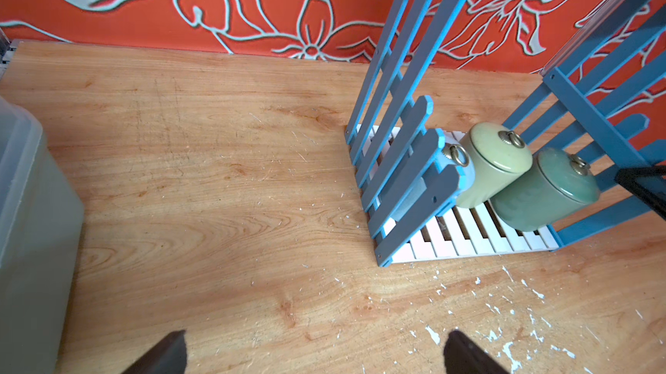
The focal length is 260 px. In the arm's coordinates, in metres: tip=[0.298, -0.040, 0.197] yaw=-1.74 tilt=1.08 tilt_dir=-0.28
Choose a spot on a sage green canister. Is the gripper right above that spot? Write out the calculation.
Sage green canister: pixel (558, 188)
Where the gripper would land: (273, 369)
Offset right in the image ~ 0.311 m
Offset up in the image ~ 0.165 m
Image right, in the arm's axes = (cos(yaw), sin(yaw)) = (cos(-1.74), sin(-1.74)) = (-0.168, -0.986)
Image up, in the arm's axes = (-sin(yaw), cos(yaw)) = (0.986, -0.168)
Move = offset right * image right + offset up * image up = 0.311 * (-0.168, -0.986) + 0.165 * (0.986, -0.168) = (0.110, -0.334) m
Target = tip + move = (0.298, -0.040) + (0.110, -0.334) = (0.408, -0.374) m
Distance to move = sqrt(0.110**2 + (-0.334)**2) = 0.352 m
Lined up (within 0.02 m)? 0.352 >= 0.02, so no
